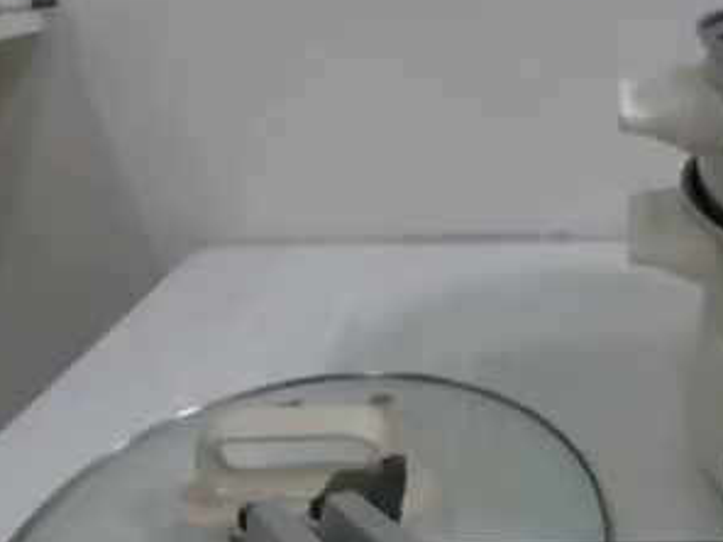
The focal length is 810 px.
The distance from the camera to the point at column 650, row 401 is 45.5 centimetres.
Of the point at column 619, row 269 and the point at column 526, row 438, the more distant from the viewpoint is the point at column 619, row 269.
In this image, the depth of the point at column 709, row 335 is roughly 36.1 centimetres.
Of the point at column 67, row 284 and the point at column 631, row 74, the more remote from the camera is the point at column 67, row 284.
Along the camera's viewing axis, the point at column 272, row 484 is 37.7 centimetres out.
